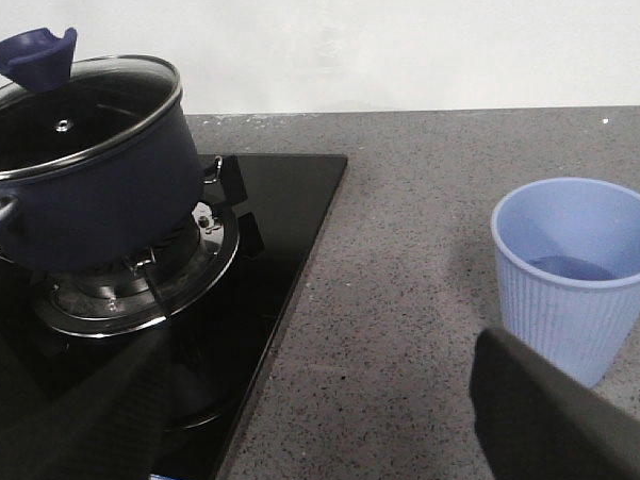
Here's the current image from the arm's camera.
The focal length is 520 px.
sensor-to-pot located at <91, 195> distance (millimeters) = 327
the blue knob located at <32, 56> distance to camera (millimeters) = 323
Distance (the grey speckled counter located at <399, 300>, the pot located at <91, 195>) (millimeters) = 222
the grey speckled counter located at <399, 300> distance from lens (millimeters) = 387
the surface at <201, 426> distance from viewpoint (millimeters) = 328
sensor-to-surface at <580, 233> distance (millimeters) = 303
